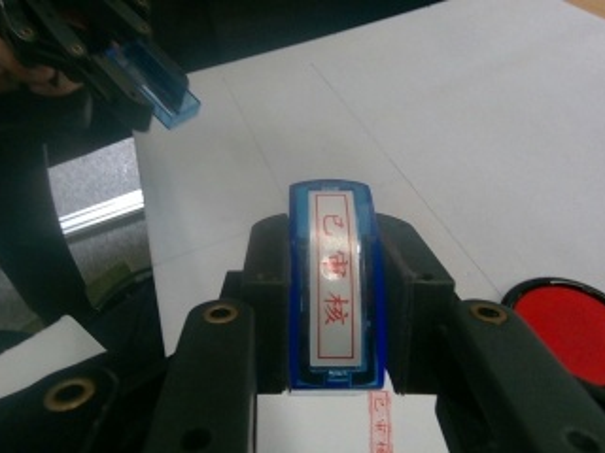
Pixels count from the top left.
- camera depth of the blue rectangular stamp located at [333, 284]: 3 inches
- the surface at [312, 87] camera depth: 16 inches
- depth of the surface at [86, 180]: 57 inches
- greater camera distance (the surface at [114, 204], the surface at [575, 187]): the surface at [114, 204]
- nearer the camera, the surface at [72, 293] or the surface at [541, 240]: the surface at [541, 240]
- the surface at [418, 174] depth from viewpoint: 13 inches
